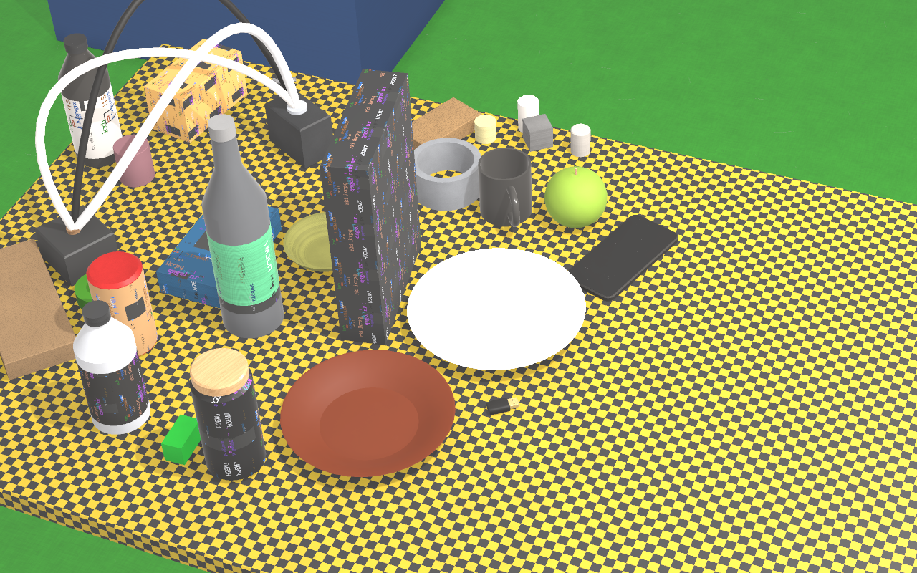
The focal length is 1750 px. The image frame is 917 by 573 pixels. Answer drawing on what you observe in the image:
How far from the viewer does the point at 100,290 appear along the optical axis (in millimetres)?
2050

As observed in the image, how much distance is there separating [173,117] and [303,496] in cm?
70.2

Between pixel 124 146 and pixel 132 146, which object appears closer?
pixel 132 146

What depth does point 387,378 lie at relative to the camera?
207.0 cm

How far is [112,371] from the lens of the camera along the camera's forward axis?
196.7cm

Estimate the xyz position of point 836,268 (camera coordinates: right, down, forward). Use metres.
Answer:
(0.472, -0.022, 2.192)

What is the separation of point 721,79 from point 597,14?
375 mm

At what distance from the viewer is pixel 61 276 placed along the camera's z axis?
2244mm

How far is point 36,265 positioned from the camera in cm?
222.0

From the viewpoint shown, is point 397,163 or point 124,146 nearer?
point 397,163

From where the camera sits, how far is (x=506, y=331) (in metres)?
2.127

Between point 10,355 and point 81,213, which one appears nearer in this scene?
point 10,355

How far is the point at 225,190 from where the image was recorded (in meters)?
2.007

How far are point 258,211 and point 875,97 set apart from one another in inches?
83.19

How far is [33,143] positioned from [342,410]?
1.972 meters

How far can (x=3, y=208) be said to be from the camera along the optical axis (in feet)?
11.919

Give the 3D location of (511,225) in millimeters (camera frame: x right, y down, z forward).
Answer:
(68, -80, 2279)
